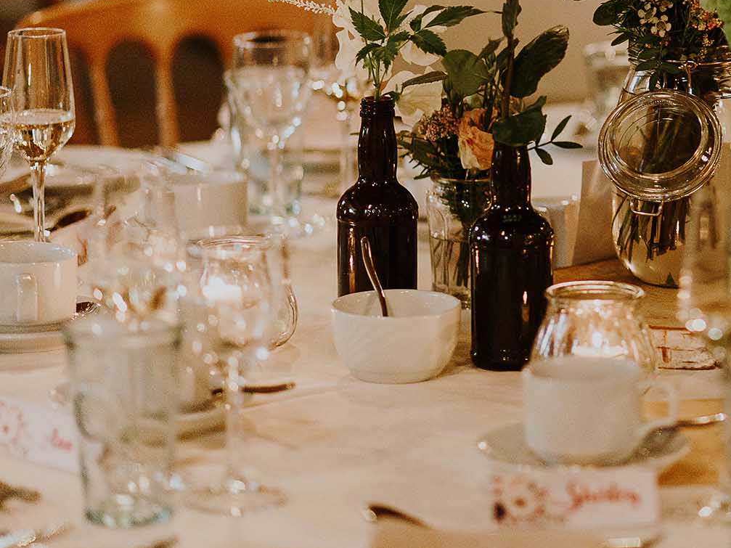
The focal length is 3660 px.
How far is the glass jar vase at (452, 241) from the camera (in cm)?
279.7
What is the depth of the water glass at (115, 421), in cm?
236.3
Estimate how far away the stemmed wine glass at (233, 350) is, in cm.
243.4
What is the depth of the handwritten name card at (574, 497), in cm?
238.8
